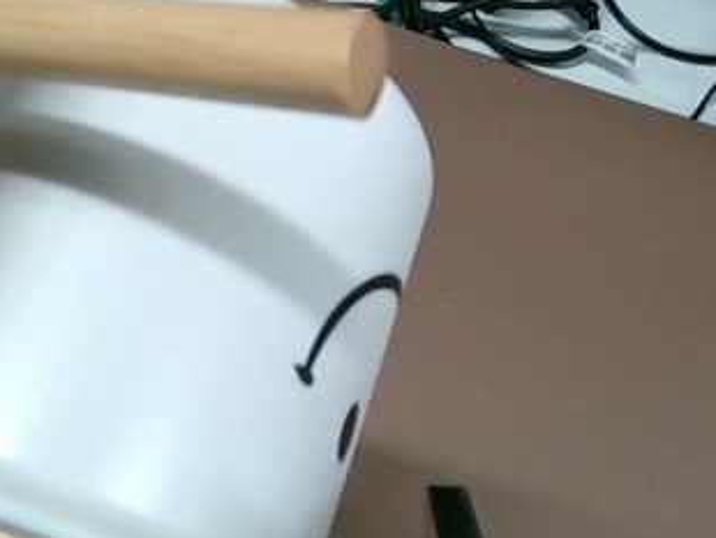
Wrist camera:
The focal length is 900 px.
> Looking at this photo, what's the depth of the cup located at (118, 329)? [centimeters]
Approx. 11.3 cm.
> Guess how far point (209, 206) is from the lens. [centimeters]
Approx. 12.1 cm.
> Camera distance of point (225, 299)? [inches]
Approx. 4.7 in.
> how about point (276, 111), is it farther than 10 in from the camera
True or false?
False.
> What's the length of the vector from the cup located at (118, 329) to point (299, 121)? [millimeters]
Approx. 40 mm.
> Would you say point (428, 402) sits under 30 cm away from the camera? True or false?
False.
